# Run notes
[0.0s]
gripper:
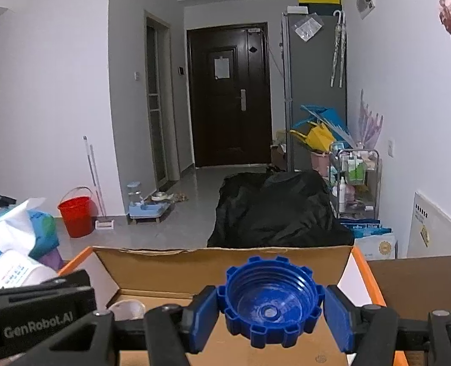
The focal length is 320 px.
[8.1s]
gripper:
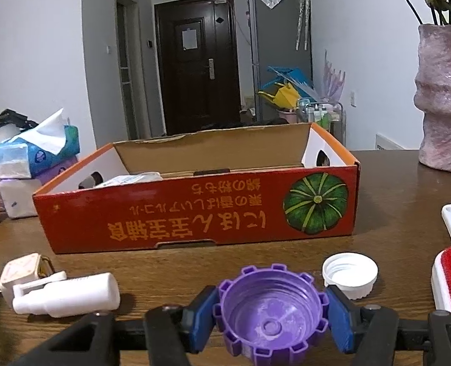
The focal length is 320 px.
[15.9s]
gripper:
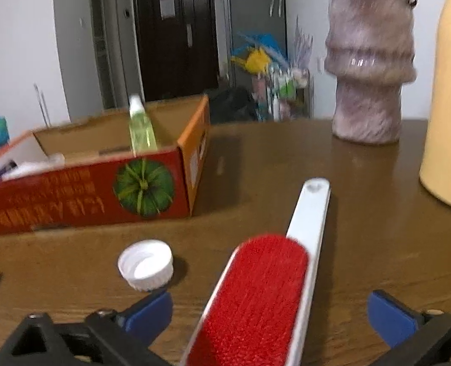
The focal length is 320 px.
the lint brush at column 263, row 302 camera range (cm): 16
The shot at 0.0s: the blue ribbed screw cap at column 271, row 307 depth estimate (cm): 14
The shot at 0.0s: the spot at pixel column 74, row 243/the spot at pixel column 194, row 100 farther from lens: spot at pixel column 194, row 100
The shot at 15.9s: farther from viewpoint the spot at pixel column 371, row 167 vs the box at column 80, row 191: spot at pixel column 371, row 167
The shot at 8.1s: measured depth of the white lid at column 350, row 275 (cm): 20
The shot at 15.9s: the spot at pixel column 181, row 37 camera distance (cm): 427
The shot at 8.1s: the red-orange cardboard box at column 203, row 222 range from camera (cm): 28
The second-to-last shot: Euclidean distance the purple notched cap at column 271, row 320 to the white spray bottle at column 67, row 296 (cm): 16
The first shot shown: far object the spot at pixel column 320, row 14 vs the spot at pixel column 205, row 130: spot at pixel column 205, row 130
